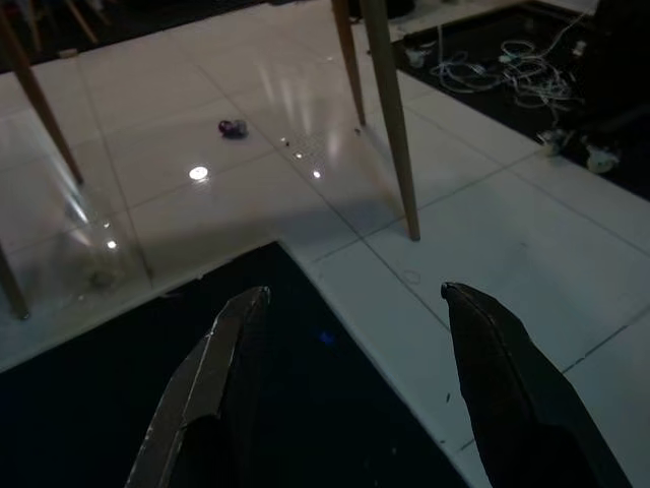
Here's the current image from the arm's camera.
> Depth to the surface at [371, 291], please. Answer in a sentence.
The surface at [371, 291] lies at roughly 99.4 centimeters from the camera.
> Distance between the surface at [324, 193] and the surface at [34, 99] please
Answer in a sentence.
The segment joining the surface at [324, 193] and the surface at [34, 99] has a length of 83.4 centimeters.
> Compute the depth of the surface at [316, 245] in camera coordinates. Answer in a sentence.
Relative to the camera, the surface at [316, 245] sits at a depth of 110.9 centimeters.
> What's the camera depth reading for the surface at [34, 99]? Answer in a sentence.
The surface at [34, 99] has a depth from the camera of 111.3 centimeters.
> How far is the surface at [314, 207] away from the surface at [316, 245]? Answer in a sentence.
The Euclidean distance from the surface at [314, 207] to the surface at [316, 245] measures 15.1 centimeters.
